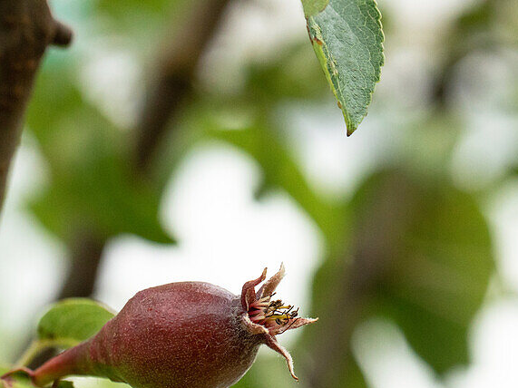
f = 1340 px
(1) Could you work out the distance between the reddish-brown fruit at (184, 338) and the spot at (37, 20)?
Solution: 5 cm.
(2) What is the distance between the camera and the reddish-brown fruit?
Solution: 15 cm.
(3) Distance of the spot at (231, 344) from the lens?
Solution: 15 cm.
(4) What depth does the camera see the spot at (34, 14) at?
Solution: 17 cm.
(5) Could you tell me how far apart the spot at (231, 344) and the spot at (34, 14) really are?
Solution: 6 cm.
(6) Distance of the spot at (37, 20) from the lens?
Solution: 17 cm.
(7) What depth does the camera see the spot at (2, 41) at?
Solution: 18 cm.
